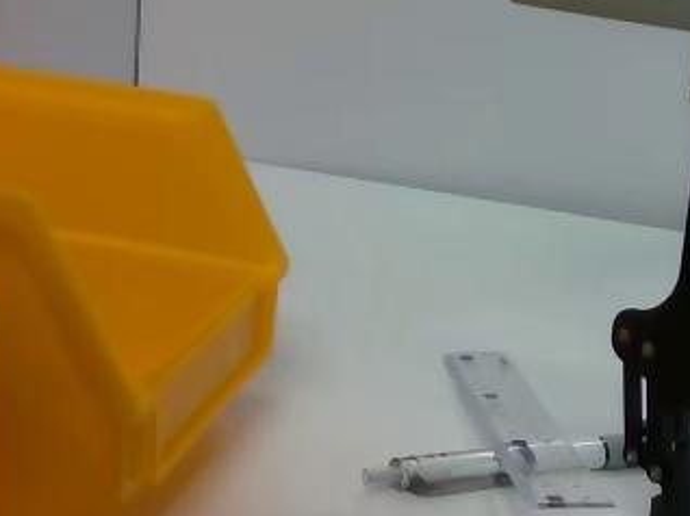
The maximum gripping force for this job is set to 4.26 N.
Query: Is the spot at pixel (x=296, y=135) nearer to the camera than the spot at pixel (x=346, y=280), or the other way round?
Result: It looks like the spot at pixel (x=346, y=280) is nearer.
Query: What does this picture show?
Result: A yellow plastic bin sits on a white surface near a clear pen and a transparent ruler, with part of a black gripper at the right edge.
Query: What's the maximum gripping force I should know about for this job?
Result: The maximum gripping force is 4.26 N.
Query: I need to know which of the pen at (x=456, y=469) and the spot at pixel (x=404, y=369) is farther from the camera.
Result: The spot at pixel (x=404, y=369) is deeper.
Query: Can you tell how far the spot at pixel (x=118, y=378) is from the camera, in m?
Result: Roughly 0.386 m.
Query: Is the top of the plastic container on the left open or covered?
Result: Its top is open.
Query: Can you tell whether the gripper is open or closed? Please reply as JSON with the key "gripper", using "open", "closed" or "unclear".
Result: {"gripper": "unclear"}
